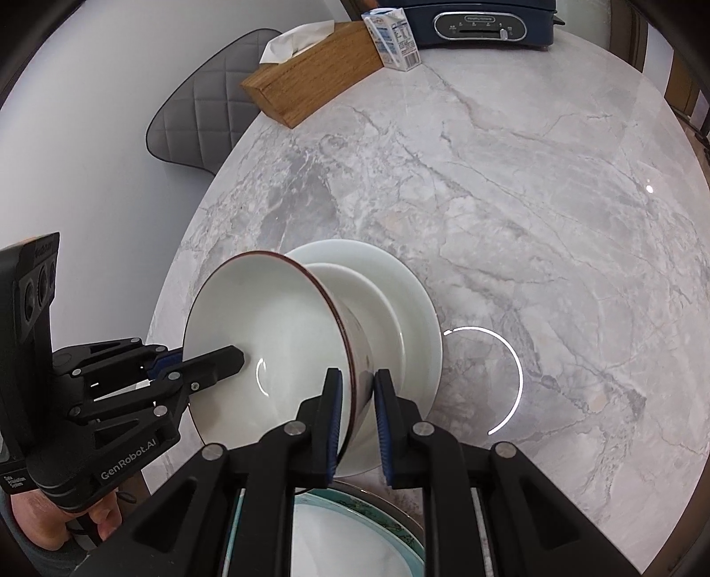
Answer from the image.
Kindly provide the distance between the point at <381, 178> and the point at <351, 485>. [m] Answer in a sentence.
I'd say 0.275 m.
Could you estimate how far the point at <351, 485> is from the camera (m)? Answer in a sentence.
Its depth is about 0.175 m.
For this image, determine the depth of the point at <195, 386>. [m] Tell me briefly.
Around 0.137 m.
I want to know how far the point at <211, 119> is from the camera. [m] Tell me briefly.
Approximately 0.519 m.
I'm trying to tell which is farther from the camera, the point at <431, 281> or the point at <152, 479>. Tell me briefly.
The point at <152, 479>, by depth.
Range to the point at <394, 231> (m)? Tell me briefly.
Maybe 0.229 m.
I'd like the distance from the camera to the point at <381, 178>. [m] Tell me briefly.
0.249 m from the camera.
